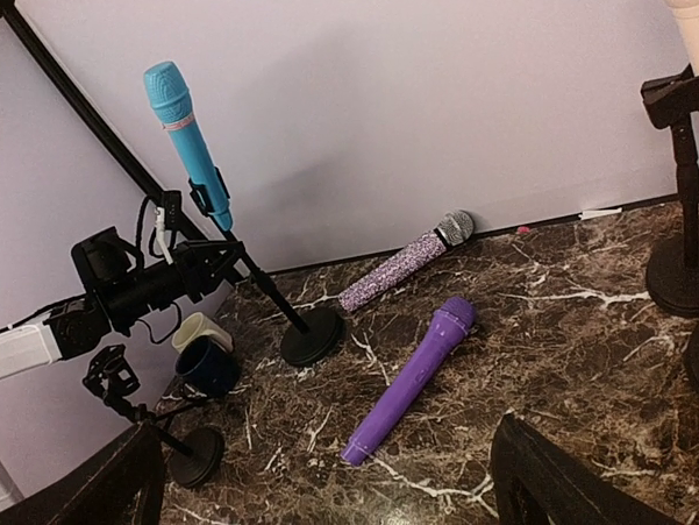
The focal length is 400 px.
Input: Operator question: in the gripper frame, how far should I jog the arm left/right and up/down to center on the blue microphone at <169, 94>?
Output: The sideways and vertical offset from the gripper's axis to the blue microphone at <169, 94> is 16.3 centimeters to the left and 6.9 centimeters up.
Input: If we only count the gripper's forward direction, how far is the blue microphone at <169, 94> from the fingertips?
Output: The forward distance from the fingertips along the gripper's pointing direction to the blue microphone at <169, 94> is 33.2 centimeters.
